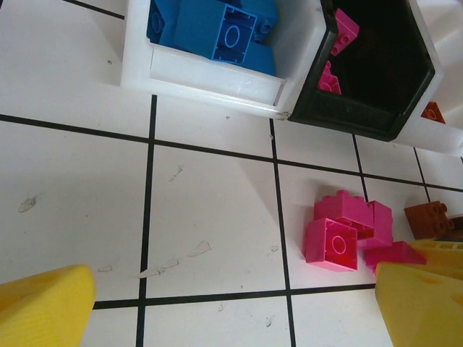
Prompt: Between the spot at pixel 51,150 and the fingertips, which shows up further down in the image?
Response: The fingertips are further down in the image.

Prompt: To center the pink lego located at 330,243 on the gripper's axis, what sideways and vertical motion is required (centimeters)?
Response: Move 6.9 cm to the right and 6.2 cm down.

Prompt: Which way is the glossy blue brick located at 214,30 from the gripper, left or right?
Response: Pretty sure it's left.

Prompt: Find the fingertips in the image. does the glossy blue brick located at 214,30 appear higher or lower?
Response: The glossy blue brick located at 214,30 is higher in the image.

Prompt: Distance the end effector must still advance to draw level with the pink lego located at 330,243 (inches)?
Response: 3.6 in in the pointing direction.

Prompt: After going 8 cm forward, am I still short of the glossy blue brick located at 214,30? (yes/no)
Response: yes

